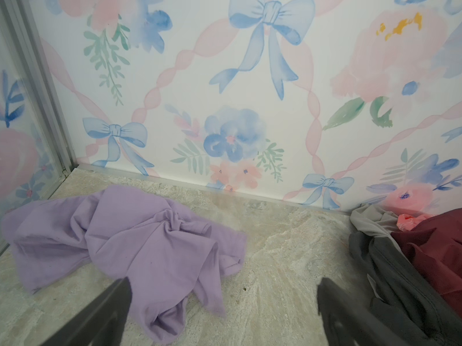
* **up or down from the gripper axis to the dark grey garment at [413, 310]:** down
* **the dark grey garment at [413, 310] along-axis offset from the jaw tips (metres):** 0.120
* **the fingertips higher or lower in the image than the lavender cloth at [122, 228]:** lower
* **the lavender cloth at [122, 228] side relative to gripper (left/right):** left
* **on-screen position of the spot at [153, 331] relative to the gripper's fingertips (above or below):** below
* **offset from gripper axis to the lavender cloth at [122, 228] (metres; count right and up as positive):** [-0.175, -0.142]
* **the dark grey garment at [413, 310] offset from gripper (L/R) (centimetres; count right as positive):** 30.3
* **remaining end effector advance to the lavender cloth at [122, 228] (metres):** 0.210
